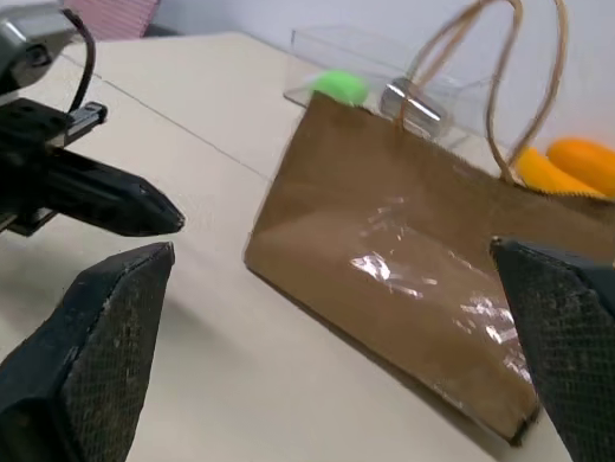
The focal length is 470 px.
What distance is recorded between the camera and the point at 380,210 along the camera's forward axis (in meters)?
0.30

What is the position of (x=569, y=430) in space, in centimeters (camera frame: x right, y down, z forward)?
(4.3, 3.3, 8.0)

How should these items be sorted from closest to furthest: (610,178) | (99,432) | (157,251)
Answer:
(99,432) < (157,251) < (610,178)

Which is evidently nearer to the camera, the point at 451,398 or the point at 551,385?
the point at 551,385

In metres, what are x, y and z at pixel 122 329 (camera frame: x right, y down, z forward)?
(-0.030, 0.016, 0.073)

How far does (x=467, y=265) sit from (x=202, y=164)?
27.3 cm

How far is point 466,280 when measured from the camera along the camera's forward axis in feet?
0.90

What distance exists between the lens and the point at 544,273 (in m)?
0.09

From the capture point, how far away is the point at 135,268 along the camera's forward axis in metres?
0.08

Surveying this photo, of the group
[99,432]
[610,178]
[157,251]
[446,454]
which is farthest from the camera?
[610,178]

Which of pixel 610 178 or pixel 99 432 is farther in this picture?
pixel 610 178

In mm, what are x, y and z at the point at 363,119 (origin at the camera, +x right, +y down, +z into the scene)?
(36, -71, 297)

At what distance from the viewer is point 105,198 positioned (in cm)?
21.8

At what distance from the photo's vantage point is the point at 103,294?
2.78 inches

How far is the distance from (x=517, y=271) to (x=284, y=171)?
234 mm

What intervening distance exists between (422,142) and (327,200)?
0.07 metres

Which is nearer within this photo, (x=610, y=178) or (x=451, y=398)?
(x=451, y=398)

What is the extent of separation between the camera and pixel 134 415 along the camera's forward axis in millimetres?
78

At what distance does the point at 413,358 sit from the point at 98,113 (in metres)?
0.24

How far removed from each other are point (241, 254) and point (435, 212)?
0.15 meters

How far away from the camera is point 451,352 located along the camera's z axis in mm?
268

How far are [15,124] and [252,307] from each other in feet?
0.57

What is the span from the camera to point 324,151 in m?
0.31
